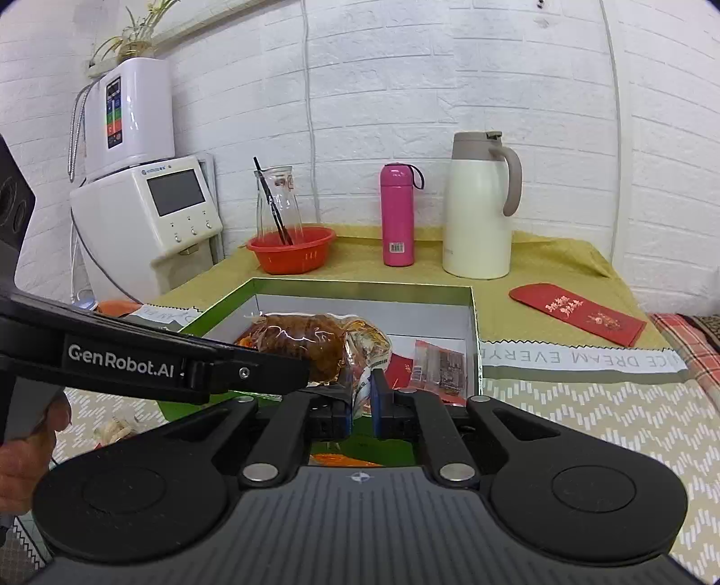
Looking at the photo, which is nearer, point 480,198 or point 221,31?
point 480,198

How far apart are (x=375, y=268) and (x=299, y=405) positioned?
1.863 ft

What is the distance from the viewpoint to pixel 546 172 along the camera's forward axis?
56.3 centimetres

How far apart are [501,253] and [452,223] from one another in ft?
0.34

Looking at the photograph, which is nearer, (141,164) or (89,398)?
(89,398)

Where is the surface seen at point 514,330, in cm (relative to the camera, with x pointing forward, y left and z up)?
(39.5, -19.6, -4.8)

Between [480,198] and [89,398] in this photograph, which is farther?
[480,198]

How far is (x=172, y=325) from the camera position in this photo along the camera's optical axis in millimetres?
456

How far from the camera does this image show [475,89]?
0.54m

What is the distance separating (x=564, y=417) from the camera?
24.5 cm

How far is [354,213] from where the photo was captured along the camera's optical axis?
724 mm

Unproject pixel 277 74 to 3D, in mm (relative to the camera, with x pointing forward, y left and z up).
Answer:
(642, 192, 507)

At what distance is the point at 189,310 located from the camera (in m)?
0.50

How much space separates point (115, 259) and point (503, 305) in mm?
884

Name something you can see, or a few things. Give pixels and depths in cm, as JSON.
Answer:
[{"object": "cream jug", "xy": [479, 212], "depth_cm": 52.9}, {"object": "pink flask", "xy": [398, 216], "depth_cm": 62.1}, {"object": "red envelope", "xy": [578, 315], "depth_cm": 40.7}, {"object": "red basket", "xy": [293, 250], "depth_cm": 59.9}]

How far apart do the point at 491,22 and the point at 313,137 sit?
467 millimetres

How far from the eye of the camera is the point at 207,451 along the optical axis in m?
0.06

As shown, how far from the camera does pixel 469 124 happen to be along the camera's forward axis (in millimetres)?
577
